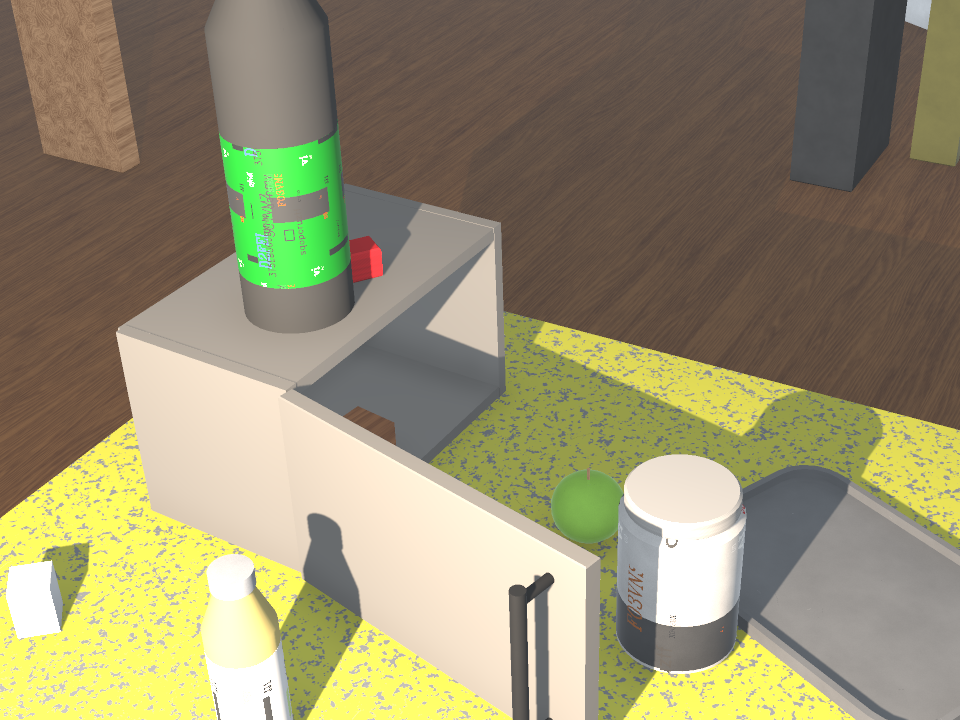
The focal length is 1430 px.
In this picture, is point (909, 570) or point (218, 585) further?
point (909, 570)

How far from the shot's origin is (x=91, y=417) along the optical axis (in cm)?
275.3

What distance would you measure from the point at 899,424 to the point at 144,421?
0.659 m

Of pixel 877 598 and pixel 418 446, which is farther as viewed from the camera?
pixel 418 446

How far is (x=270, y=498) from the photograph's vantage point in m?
1.110

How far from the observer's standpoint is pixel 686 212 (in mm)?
3398

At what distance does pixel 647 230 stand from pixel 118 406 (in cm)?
128.6

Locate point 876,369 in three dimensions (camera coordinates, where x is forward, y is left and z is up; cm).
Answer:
(280.0, -77.9, -1.9)

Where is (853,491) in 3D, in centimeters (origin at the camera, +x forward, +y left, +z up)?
(118.5, -31.1, -10.9)

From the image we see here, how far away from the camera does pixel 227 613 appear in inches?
35.68

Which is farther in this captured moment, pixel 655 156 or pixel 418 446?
pixel 655 156

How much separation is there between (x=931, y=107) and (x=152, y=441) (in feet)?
9.218

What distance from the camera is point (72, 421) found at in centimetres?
274.4

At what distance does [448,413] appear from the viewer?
129.6cm

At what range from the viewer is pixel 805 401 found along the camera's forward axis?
1.313 meters

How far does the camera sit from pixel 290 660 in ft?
3.455

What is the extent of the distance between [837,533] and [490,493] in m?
0.288
